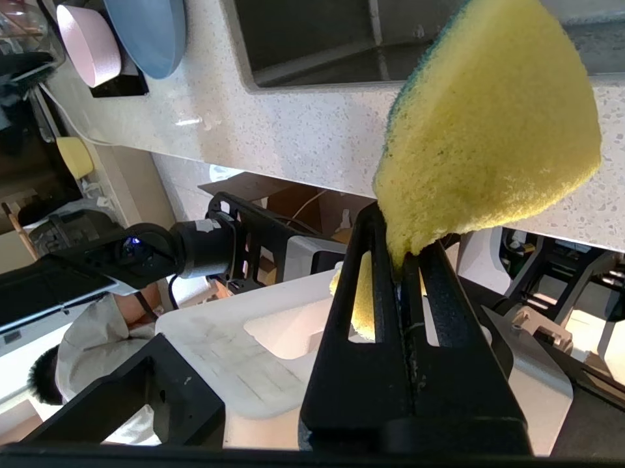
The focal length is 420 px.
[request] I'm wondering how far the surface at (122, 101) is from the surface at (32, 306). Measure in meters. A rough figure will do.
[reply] I'd say 0.47 meters.
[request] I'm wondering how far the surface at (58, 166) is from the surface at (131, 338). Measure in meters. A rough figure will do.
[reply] I'd say 0.57 meters.
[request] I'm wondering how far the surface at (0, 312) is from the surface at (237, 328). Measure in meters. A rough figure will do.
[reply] I'd say 0.31 meters.
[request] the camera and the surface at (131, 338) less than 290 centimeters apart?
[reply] Yes.
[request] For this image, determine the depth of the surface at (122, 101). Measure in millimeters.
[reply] It's 828 millimeters away.
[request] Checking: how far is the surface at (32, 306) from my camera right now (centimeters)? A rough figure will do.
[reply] The depth is 50 centimeters.
